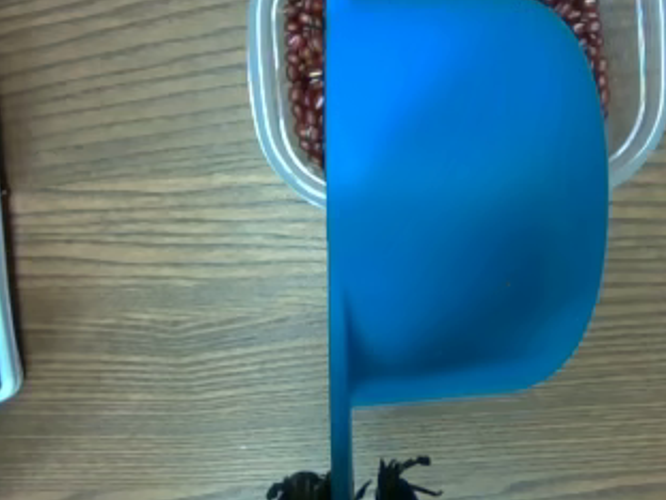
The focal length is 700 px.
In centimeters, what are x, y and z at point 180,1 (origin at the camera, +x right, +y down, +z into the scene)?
(-7.4, -12.2, 34.3)

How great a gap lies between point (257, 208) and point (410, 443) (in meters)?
0.14

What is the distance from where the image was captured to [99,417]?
371 mm

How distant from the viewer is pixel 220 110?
0.35m

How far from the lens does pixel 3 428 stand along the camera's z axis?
37.7cm

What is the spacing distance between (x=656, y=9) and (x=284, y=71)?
143 millimetres

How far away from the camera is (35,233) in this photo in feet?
1.19

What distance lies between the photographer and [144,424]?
36.8 centimetres

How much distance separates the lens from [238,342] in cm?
35.8

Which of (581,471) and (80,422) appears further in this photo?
(80,422)

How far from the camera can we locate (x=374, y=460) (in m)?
0.36

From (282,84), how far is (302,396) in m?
0.16

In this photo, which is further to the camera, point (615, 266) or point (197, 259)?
point (197, 259)

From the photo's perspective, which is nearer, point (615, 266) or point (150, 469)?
point (615, 266)

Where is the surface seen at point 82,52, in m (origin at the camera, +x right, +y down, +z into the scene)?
(-0.124, -0.098, 0.351)

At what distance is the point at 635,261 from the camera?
33.2cm

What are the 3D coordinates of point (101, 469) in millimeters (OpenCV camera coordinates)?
(-123, 117, 373)

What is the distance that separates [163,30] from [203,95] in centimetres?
3.7

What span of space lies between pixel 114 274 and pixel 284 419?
0.12 meters

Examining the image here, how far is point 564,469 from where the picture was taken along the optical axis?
1.136 ft

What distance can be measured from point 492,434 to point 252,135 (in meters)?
0.19
